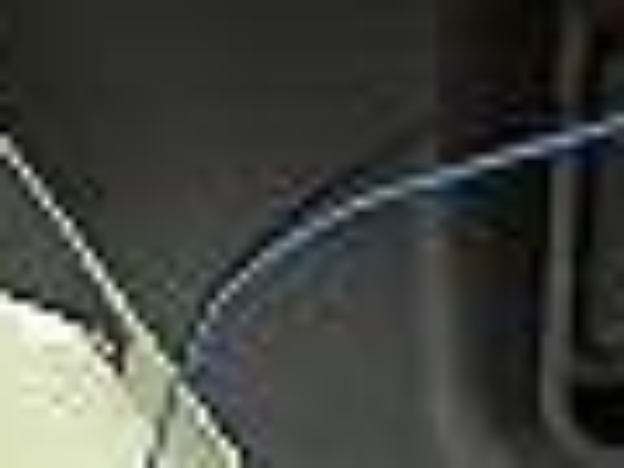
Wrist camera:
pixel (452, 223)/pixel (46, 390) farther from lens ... pixel (46, 390)
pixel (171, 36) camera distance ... 38.0 centimeters
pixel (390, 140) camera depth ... 39.7 centimeters
